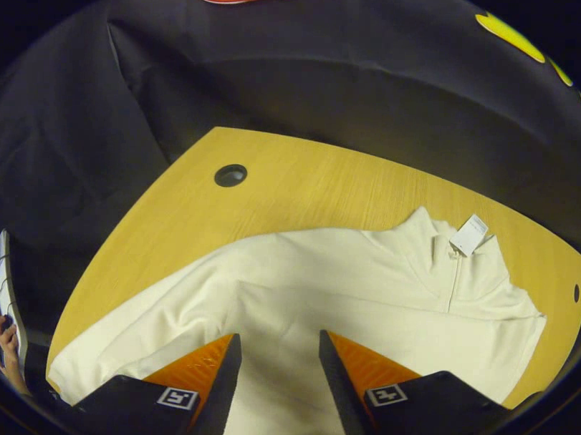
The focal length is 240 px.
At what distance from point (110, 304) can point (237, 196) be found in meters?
0.27

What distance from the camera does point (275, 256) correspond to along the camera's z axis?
0.843 ft

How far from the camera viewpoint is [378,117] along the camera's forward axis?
1.077ft

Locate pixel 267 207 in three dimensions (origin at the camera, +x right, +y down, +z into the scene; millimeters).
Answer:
(-32, -17, 321)

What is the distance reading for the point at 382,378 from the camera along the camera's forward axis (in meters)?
0.07

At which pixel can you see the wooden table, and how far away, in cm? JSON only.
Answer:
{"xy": [293, 183], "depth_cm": 35.1}

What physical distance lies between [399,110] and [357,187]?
0.16m

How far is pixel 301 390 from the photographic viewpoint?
0.513ft

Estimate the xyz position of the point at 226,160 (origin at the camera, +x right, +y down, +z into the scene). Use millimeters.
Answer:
(-117, -120, 400)

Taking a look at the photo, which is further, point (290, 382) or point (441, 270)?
point (441, 270)

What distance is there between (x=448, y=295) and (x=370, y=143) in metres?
0.31

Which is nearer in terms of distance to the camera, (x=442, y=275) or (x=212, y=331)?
(x=212, y=331)

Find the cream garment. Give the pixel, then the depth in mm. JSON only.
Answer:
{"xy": [336, 291], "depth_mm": 228}

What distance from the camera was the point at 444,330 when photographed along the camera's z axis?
0.609ft

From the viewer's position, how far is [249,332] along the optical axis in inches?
7.68

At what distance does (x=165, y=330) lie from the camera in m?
0.19

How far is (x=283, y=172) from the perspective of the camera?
368mm

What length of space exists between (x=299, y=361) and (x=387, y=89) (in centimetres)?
41.5

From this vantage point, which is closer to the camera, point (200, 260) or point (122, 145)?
point (200, 260)
